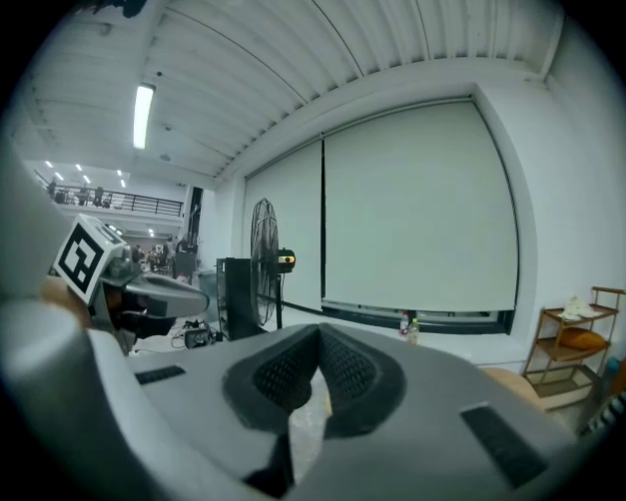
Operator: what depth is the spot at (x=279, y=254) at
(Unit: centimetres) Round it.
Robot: About 96 centimetres.
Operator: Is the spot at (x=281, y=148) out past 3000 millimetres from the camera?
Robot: nope
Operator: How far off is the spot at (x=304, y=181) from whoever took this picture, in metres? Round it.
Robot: Its depth is about 1.80 metres.
